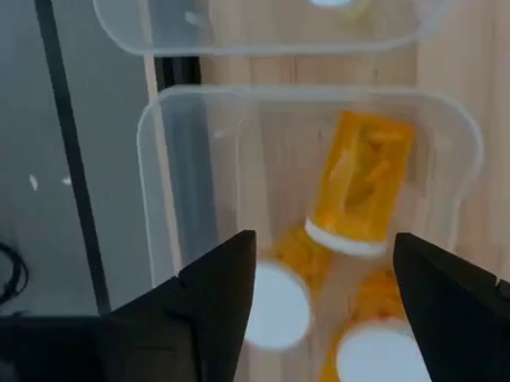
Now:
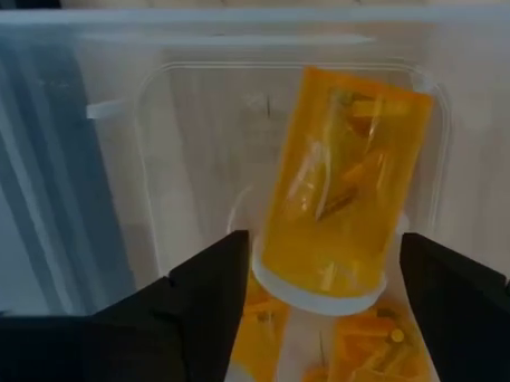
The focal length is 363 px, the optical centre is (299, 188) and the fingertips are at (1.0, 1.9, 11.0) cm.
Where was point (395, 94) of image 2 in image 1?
[396, 127]
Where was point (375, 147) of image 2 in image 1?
[382, 159]
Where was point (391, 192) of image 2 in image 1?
[391, 183]
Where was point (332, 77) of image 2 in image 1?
[357, 117]
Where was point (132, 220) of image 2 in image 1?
[224, 199]
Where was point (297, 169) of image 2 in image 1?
[335, 166]
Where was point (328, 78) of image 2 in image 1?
[355, 117]
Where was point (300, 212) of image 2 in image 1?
[337, 194]
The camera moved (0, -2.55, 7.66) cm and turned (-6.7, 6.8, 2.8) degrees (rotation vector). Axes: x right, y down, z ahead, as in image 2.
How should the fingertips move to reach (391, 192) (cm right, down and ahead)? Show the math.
Same point in image 1: (391, 183)
Lens distortion: small
Corrected for the turn = (391, 183) rotated by (6.7, -6.8, -2.8) degrees = (345, 137)
Disparity in y = 137 - 192 = -55 px
Pixels from centre = 137 - 188 = -51 px
Depth = (focal length * move down - pixels from centre * move ahead) / disparity = (363 * (-2.55) - (-51) * 7.66) / (-55) = (-925.65 - (-390.66)) / (-55) = -534.99 / (-55) = 9.7 cm
Right of the camera = (x - centre x) * depth / focal length = (391 - 299) * 9.7 / 363 = 2.5 cm
Down from the camera = (y - centre y) * depth / focal length = (192 - 188) * 9.7 / 363 = 0.1 cm
Offset = (right, down, depth) - fingertips = (2.5, 0.1, 9.7) - (1.0, 1.9, 11.0) = (1.5, -1.8, -1.3) cm
Between the fingers? no
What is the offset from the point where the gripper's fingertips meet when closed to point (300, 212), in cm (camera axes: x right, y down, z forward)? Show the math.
Same point in image 1: (337, 194)
Lens distortion: small
Corrected for the turn = (337, 194) rotated by (6.7, -6.8, -2.8) degrees = (293, 151)
Disparity in y = 151 - 212 = -61 px
Pixels from centre = 151 - 188 = -37 px
Depth = (focal length * move down - pixels from centre * move ahead) / disparity = (363 * (-2.55) - (-37) * 7.66) / (-61) = (-925.65 - (-283.42)) / (-61) = -642.23 / (-61) = 10.5 cm
Right of the camera = (x - centre x) * depth / focal length = (300 - 299) * 10.5 / 363 = 0.0 cm
Down from the camera = (y - centre y) * depth / focal length = (212 - 188) * 10.5 / 363 = 0.7 cm
Offset = (right, down, depth) - fingertips = (0.0, 0.7, 10.5) - (1.0, 1.9, 11.0) = (-1.0, -1.2, -0.5) cm
Between the fingers? maybe
